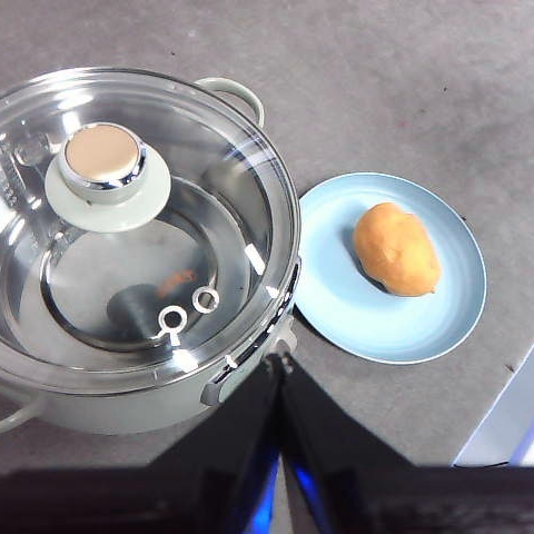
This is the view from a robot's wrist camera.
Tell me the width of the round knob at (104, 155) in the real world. I'd put it at 4.4 cm.
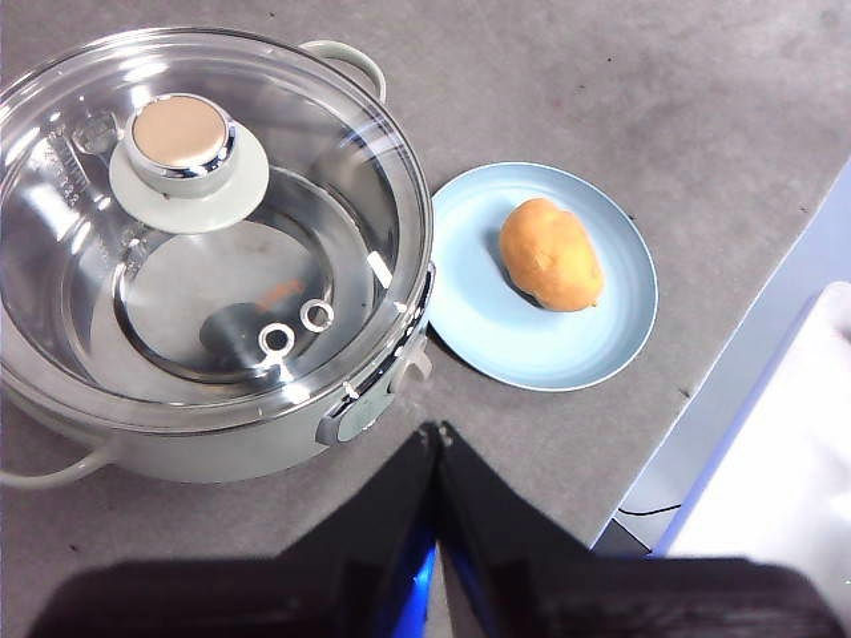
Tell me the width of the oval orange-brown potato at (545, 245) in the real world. I'd put it at 6.6 cm.
